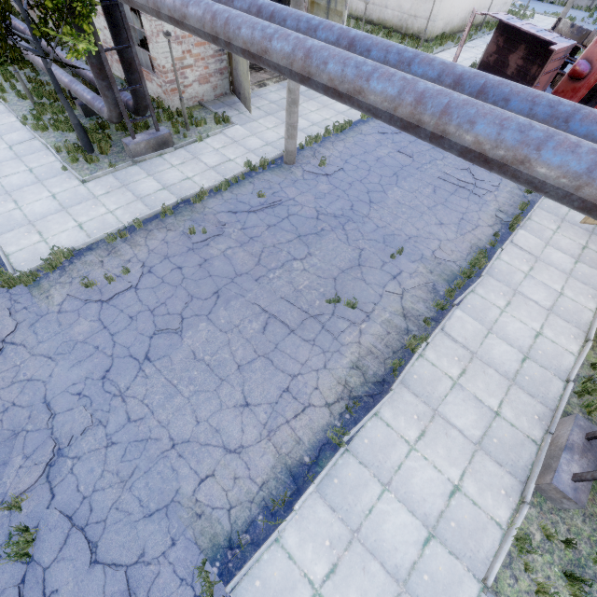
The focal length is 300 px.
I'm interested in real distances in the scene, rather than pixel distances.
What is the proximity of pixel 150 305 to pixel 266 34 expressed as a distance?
6.32 m

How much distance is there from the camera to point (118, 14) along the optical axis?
367 inches

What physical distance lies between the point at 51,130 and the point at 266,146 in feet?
29.4

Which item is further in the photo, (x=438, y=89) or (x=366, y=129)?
(x=366, y=129)

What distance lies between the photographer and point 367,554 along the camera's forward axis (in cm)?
518

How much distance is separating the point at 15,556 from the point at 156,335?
420 centimetres

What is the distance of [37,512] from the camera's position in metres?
5.20

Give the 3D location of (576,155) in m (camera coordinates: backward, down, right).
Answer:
(-2.96, -1.42, 2.76)

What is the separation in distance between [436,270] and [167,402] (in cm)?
825

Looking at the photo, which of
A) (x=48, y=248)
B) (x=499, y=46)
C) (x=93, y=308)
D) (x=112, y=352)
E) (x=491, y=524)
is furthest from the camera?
(x=499, y=46)

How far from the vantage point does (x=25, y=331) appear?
23.5ft

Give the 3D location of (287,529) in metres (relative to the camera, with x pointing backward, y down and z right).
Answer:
(-5.30, 4.10, -0.19)

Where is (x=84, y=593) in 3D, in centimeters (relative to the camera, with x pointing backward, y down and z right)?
(-464, 459, -333)

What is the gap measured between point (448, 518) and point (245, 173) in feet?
39.0

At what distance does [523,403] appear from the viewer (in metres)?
6.97

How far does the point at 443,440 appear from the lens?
20.9 feet

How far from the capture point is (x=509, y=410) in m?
6.84

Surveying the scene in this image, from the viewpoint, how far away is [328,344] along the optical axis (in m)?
7.51

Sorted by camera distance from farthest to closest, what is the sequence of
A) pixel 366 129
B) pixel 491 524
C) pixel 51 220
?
pixel 366 129
pixel 51 220
pixel 491 524

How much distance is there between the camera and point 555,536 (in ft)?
18.1

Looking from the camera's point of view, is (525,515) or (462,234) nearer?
(525,515)

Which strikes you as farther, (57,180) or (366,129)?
(366,129)

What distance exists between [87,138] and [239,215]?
22.6ft
